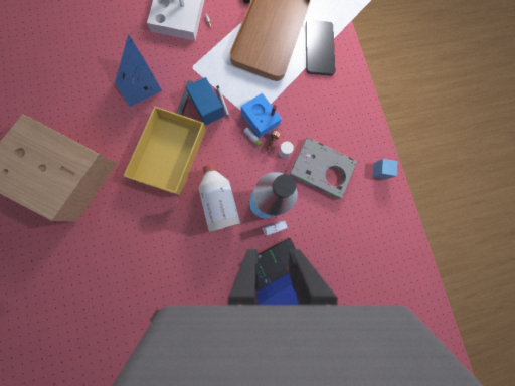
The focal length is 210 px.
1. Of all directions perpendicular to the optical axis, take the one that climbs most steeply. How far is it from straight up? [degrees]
80°
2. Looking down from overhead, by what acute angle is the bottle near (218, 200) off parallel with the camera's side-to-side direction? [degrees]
74°
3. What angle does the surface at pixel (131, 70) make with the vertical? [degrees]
43°
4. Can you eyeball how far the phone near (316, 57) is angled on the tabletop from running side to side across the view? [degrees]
89°
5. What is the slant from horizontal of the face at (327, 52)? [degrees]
0°
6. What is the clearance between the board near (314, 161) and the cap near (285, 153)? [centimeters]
2 cm
